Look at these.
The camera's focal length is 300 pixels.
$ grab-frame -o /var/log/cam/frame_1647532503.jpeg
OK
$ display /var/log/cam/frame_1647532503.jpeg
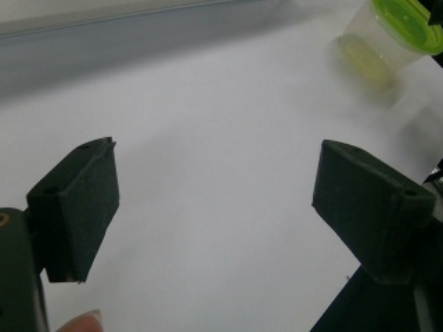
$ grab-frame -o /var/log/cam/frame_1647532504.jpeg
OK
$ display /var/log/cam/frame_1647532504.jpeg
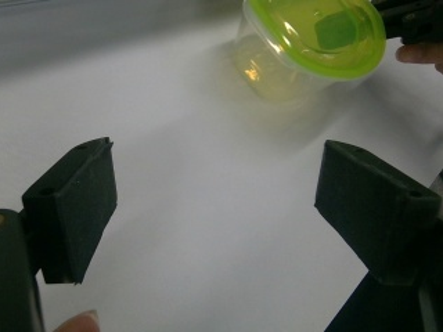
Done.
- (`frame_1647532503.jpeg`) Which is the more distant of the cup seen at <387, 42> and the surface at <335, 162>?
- Farther: the cup seen at <387, 42>
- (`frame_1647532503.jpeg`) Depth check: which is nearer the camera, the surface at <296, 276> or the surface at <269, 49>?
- Looks like the surface at <296, 276>.
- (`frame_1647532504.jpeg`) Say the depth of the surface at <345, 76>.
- That's 19.1 cm.
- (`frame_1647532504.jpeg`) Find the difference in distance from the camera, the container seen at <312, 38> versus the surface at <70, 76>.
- Around 3.1 cm deeper.
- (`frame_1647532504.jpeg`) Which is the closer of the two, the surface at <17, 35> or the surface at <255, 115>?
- The surface at <17, 35>, it seems.
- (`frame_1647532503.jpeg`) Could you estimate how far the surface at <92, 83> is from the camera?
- That's 20.5 cm.
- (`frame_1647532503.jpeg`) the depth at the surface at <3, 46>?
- It's roughly 18.7 cm from the lens.
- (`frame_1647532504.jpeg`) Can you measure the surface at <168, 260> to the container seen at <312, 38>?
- Somewhere around 17.0 cm.
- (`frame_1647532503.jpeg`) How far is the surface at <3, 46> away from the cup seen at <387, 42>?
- 36.2 cm or so.
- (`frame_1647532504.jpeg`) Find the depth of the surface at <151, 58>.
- Approximately 20.9 cm.
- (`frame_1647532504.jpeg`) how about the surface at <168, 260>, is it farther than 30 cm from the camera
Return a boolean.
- False
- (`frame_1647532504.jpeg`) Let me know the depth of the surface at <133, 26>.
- Around 21.2 cm.
